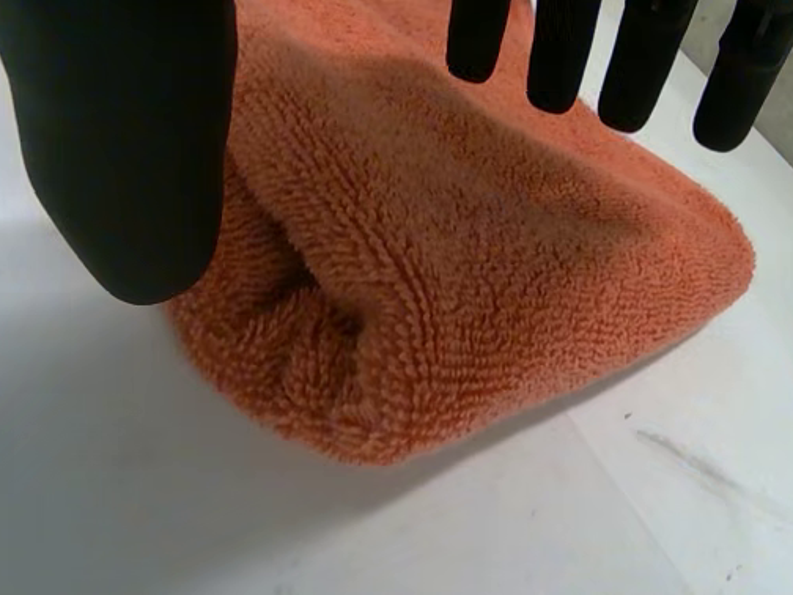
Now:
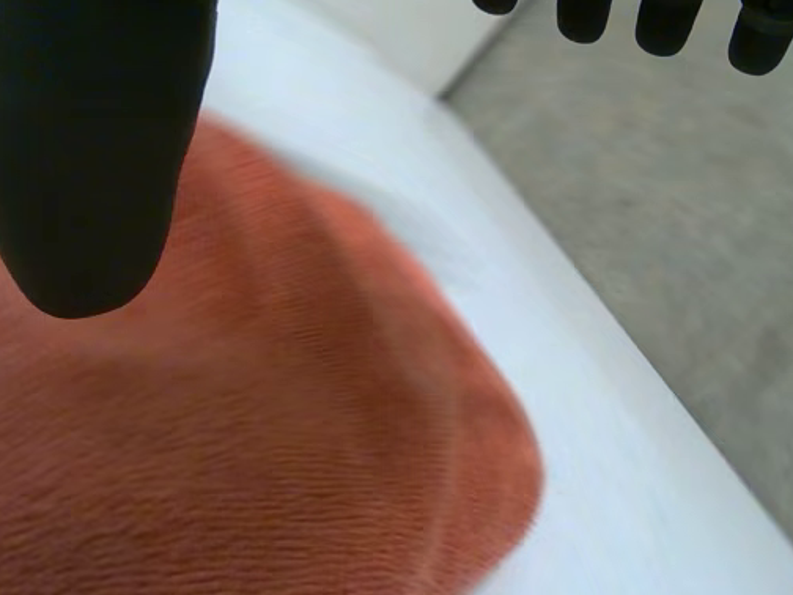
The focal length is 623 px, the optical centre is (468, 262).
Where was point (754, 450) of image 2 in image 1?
[790, 120]
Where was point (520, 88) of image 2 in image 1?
out of view
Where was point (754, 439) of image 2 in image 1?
[790, 109]
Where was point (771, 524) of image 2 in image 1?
out of view
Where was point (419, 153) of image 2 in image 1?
out of view
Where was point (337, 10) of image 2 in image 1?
out of view
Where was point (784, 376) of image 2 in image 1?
out of view
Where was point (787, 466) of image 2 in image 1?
out of view
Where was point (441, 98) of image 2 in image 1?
out of view
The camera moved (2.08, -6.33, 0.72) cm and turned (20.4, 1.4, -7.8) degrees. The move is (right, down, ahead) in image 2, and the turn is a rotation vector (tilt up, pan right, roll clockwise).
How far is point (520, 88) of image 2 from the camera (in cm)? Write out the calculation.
Match in image 1: out of view, so can't triangulate
Estimated depth ~ 89.1 cm
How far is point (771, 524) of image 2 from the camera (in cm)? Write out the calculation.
Match in image 1: out of view, so can't triangulate
Estimated depth ~ 57.2 cm
